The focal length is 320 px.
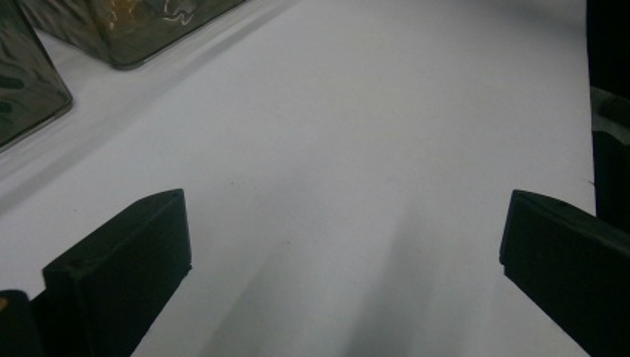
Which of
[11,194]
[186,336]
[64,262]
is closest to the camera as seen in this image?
[64,262]

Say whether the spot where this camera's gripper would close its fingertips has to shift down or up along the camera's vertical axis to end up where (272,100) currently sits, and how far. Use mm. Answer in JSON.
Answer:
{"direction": "up", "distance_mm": 54}

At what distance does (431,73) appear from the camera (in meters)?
0.229

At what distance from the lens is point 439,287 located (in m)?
0.134

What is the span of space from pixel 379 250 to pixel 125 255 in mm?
104

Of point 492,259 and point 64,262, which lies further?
point 492,259

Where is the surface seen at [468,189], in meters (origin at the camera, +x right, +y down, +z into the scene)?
(0.081, 0.006, 0.168)

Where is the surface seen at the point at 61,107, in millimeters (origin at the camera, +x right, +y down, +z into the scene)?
(-130, -36, 164)

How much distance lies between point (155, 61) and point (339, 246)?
163 millimetres

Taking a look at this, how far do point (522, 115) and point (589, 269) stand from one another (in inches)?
7.17

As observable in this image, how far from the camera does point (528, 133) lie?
201mm

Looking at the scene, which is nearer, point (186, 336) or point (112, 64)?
point (186, 336)

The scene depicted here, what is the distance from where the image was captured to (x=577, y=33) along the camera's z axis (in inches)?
11.46

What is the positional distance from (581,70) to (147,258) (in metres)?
0.324

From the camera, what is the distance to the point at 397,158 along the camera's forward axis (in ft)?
0.576

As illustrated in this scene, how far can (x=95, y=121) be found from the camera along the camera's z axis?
167mm

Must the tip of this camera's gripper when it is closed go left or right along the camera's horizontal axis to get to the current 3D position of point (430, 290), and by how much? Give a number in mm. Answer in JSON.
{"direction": "right", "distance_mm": 38}

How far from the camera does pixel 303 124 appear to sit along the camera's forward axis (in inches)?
7.22

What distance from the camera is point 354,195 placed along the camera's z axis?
0.158m

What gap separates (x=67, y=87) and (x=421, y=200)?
0.202 m

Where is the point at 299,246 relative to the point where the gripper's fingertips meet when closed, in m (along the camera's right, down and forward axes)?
(-0.016, 0.021, 0.025)

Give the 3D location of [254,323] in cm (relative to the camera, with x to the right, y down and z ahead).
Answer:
(-2.2, 5.3, 11.8)

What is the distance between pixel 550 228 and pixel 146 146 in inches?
6.51

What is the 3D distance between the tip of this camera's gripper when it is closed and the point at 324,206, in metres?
0.039

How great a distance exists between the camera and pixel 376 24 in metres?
0.263

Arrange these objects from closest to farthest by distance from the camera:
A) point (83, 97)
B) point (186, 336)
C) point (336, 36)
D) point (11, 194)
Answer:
point (186, 336), point (11, 194), point (83, 97), point (336, 36)

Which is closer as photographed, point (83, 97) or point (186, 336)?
point (186, 336)
